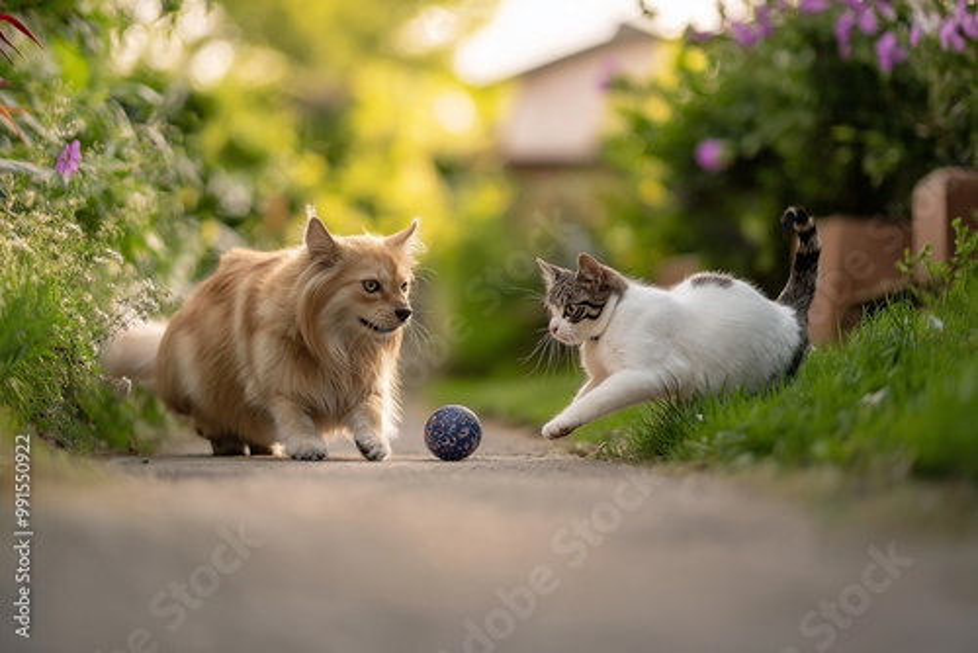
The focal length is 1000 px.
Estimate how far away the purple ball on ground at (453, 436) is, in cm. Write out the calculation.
Opposite edges: (423, 433), (482, 433)
True size ≈ 24.6 cm
Size in pixels = 482 - 423 = 59 px
Depth = focal length * true size / size in pixels = 1000 * 24.6 / 59 = 416.9 cm
